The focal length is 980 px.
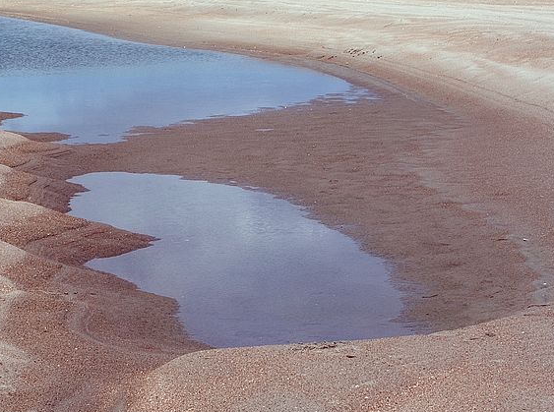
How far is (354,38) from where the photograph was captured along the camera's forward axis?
24.2m

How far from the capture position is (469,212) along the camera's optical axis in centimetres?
945

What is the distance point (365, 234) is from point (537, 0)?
79.8 ft

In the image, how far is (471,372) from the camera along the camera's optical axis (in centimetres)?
543

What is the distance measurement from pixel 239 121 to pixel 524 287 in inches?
315

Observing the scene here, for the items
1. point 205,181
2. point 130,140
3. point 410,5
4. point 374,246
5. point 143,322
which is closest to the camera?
point 143,322

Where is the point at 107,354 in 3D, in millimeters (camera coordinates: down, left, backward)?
(925, 1053, -6064)

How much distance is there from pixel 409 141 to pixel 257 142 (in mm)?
2008

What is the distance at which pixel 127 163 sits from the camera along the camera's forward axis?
39.5ft

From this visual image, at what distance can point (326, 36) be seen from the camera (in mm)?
25383

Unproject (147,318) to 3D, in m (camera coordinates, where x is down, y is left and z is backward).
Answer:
(0.79, 0.91, -6.88)

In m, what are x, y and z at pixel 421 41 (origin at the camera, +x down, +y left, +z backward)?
(-3.58, -3.14, -21.75)

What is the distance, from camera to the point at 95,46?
2779cm

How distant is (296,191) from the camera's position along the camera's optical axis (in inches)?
416

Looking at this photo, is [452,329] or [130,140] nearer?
[452,329]

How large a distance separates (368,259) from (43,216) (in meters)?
2.99

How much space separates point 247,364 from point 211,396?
48cm

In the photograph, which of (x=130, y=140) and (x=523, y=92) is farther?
(x=523, y=92)

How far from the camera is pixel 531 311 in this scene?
22.0 feet

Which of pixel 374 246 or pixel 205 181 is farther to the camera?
pixel 205 181

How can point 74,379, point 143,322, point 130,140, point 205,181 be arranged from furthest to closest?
point 130,140, point 205,181, point 143,322, point 74,379

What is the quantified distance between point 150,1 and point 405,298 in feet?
108

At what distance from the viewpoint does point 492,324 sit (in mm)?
6408
